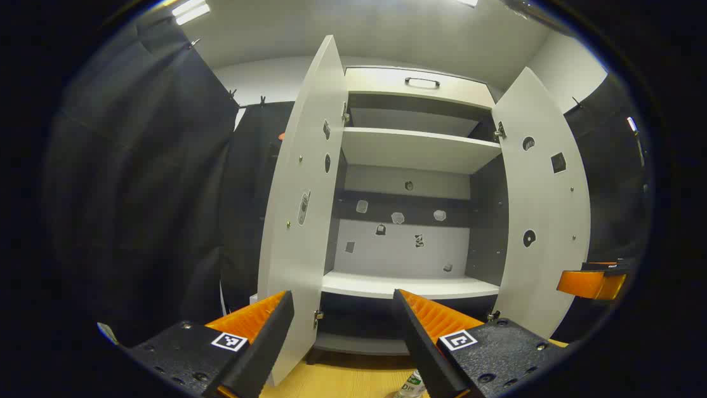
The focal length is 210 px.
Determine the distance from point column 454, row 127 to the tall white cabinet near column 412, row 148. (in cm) Roughly 24.2 cm
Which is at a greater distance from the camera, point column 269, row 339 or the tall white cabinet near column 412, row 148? The tall white cabinet near column 412, row 148
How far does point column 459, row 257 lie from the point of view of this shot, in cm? Roughly 66.0 cm
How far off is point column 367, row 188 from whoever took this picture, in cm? Roughly 74.8 cm
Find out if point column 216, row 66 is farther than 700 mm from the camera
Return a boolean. True
